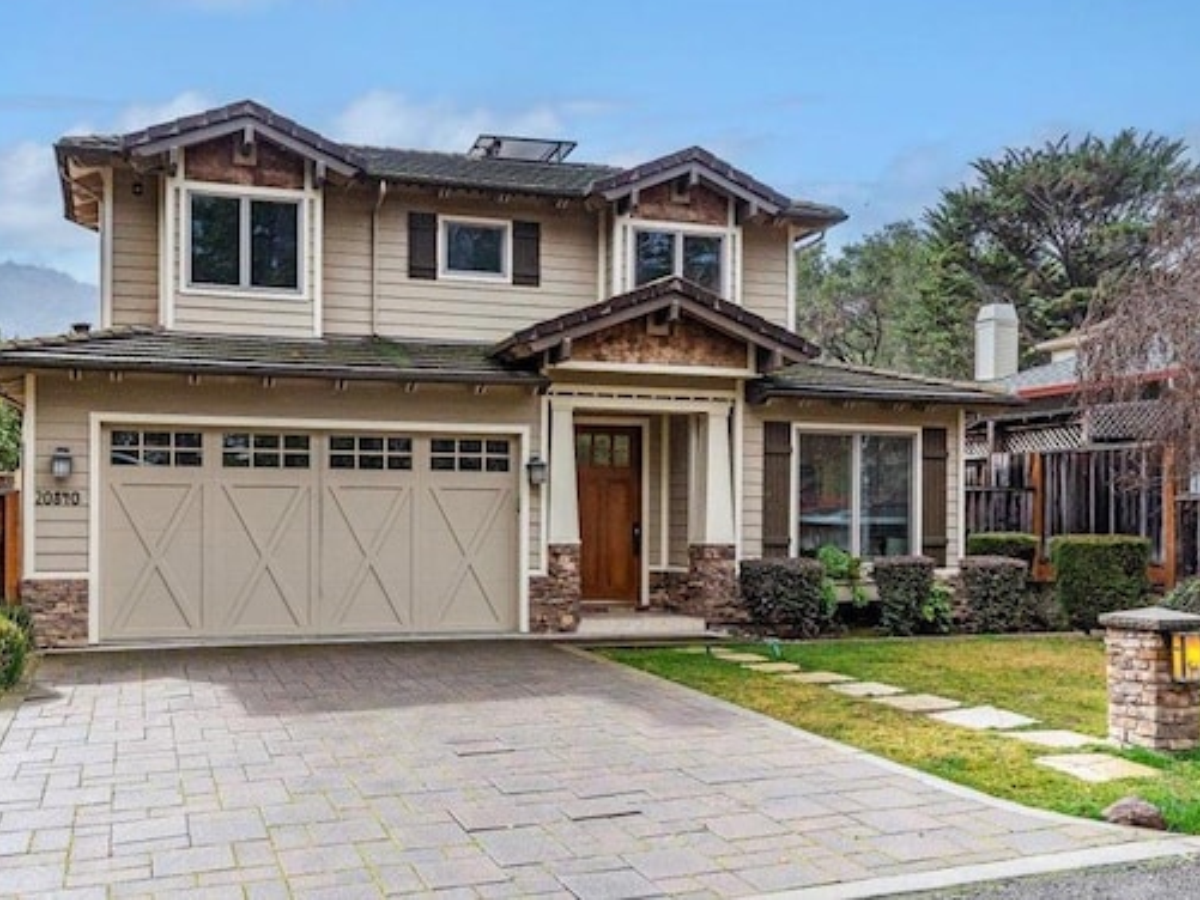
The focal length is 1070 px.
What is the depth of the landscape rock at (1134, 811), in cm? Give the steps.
Opposite edges: (1101, 813), (1167, 822)
True span ≈ 33.4 cm
Span in the image = √((1167 - 1101)² + (822 - 813)²) = 67 px
Depth = focal length · true span / span in the image = 1070 · 33.4 / 67 = 533.4 cm
